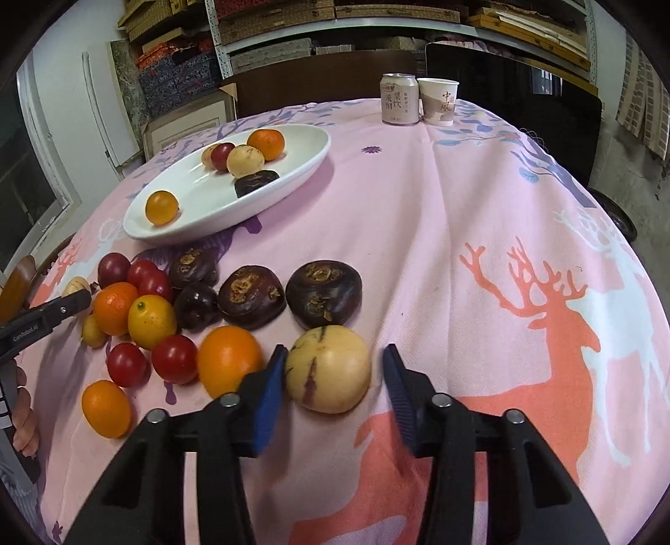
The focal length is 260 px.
Input: How far would I have to move to get from the spot at pixel [220, 118] to the spot at pixel [129, 281] in a straight line in inches?
Output: The estimated distance from the spot at pixel [129, 281] to the spot at pixel [220, 118] is 46.7 inches.
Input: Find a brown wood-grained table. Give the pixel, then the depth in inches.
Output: This image doesn't seem to have a brown wood-grained table in it.
Input: round tabletop visible? (Y/N)
Output: Y
Input: Which one is more distant from the lens: the spot at pixel [228, 208] or the spot at pixel [550, 359]?
Output: In terms of distance to the camera, between the spot at pixel [228, 208] and the spot at pixel [550, 359] the larger belongs to the spot at pixel [228, 208].
Input: Point to the paper cup, then give the depth in inches.
Output: [439, 102], 12.5 inches
Input: Find a pale drink can and give the pixel.
Output: [398, 99]
